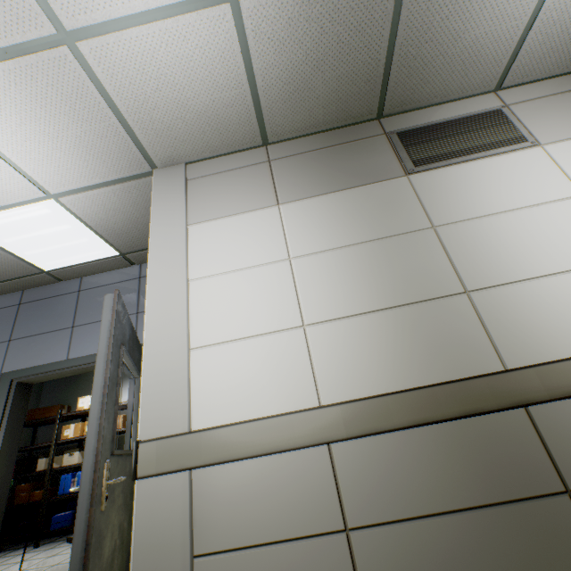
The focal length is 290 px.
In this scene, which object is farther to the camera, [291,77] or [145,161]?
[145,161]

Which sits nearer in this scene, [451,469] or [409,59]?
[451,469]

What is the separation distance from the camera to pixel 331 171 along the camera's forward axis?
7.53 feet

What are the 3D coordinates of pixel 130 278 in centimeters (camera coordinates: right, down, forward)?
(-197, -9, 364)

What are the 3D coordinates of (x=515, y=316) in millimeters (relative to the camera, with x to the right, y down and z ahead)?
(1310, 176, 1628)

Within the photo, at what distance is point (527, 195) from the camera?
77.1 inches

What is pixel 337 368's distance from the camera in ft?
5.36

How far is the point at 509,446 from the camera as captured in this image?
1.37 metres

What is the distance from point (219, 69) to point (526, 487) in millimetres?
2918

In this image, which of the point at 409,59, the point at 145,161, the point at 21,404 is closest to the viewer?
the point at 409,59

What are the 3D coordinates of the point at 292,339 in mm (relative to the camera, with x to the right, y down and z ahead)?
(41, 329, 1740)

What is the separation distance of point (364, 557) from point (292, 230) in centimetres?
183

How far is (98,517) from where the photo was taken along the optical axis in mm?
1413

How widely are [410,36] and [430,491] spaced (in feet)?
9.02

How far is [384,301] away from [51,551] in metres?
6.70

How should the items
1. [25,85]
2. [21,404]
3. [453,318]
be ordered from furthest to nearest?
[21,404], [25,85], [453,318]

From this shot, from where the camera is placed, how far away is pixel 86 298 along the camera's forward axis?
360cm

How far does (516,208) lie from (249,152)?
2.08 meters

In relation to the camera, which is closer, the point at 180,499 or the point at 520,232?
the point at 180,499

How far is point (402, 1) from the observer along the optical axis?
1783 mm

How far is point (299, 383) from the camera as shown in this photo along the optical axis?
1.62 meters

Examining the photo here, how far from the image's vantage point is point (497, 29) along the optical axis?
2014 millimetres

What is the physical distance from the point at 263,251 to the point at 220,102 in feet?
3.83
